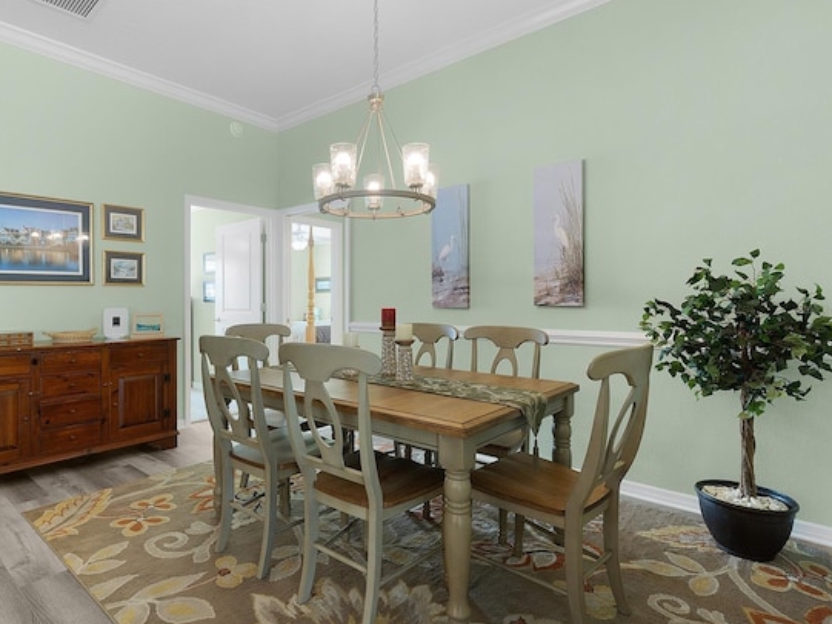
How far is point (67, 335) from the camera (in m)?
3.539
